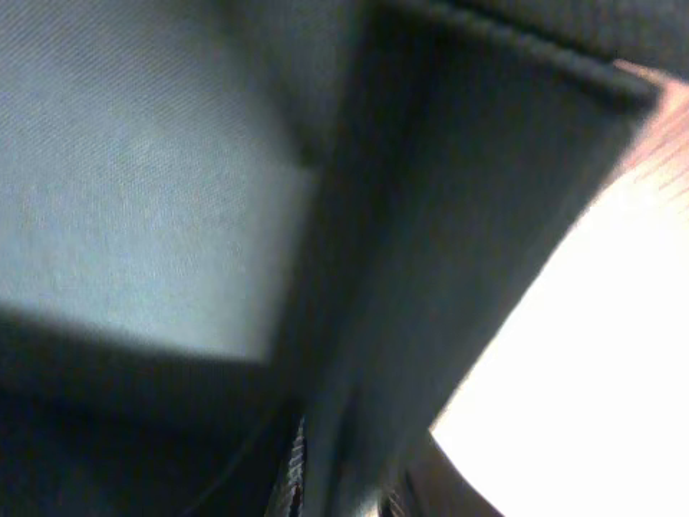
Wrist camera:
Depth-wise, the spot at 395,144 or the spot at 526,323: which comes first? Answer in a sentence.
The spot at 395,144 is closer.
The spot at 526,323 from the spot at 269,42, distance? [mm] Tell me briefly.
Roughly 112 mm in a straight line.
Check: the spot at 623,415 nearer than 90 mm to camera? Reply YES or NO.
NO.
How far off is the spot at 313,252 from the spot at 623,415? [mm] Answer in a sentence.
I'd say 130 mm.
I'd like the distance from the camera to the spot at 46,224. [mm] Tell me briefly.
Approximately 139 mm.
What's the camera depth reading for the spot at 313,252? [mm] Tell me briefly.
Somewhere near 138 mm.
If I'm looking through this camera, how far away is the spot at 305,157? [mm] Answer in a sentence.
The depth is 123 mm.
